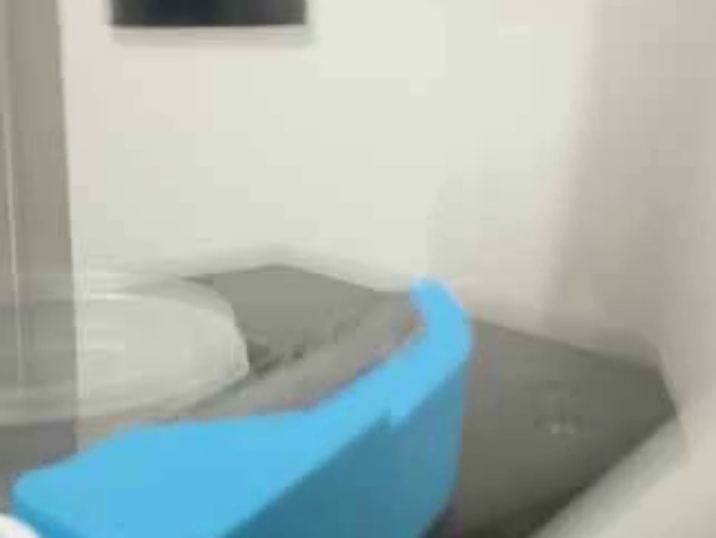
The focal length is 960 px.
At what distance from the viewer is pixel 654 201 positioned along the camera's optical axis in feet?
1.245

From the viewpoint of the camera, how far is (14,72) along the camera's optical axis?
12.77 inches

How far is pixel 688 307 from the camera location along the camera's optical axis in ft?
1.237

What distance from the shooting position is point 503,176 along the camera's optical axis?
16.65 inches

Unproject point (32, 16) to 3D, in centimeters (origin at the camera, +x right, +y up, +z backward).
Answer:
(-11.1, 8.6, -32.3)

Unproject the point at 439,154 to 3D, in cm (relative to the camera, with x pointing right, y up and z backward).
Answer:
(3.7, 5.2, -43.7)

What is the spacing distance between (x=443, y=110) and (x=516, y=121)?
1.40 inches

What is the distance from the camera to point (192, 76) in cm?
47.6

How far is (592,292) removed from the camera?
40.0 cm

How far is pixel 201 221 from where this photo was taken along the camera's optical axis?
0.482 meters

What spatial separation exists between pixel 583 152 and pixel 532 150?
24 mm

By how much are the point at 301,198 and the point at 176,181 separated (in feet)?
0.217

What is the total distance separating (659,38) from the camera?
0.364 metres

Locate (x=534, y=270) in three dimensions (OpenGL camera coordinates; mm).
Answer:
(75, 0, -415)

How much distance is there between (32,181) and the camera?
0.341 m
